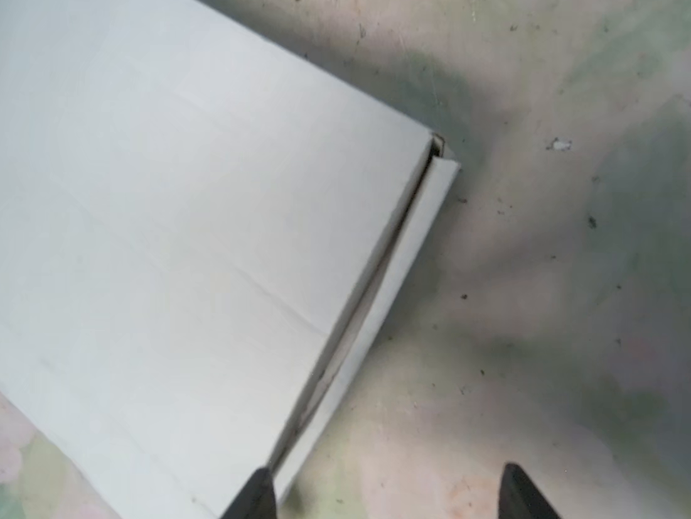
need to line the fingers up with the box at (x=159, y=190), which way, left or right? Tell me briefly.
Left.
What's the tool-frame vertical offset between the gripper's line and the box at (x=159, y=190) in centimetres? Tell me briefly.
Roughly 3.9cm up.
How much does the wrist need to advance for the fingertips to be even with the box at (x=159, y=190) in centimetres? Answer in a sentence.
That'd be 7.2cm.
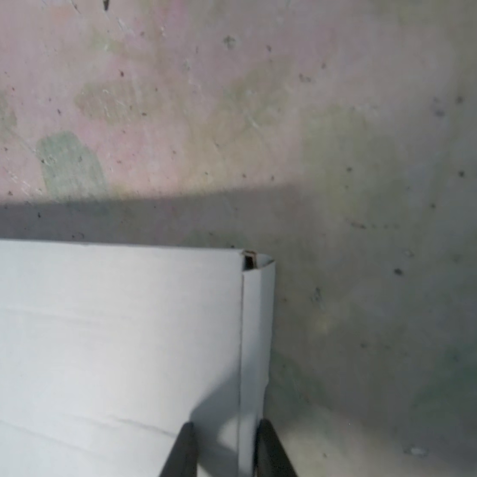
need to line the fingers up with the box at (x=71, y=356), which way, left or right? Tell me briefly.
Left.
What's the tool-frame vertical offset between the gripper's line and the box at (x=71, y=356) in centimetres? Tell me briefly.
Roughly 1.0cm up.
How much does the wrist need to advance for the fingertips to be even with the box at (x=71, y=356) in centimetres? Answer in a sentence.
That'd be 2.4cm.
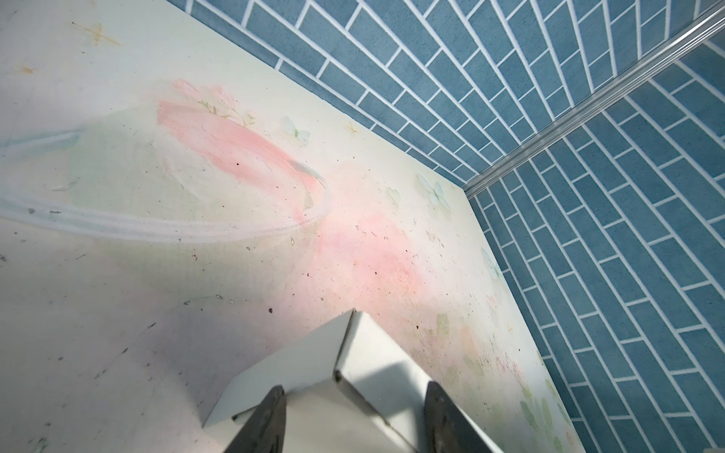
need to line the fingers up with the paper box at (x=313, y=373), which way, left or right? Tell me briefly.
Left.
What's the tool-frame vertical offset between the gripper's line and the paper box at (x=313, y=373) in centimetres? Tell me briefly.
Roughly 1.2cm up.
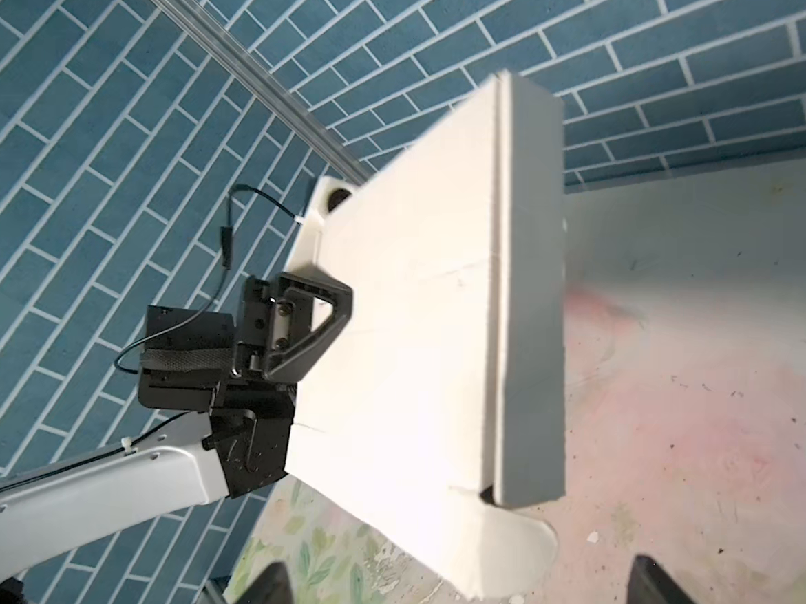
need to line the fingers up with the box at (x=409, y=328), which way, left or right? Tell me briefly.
Left.
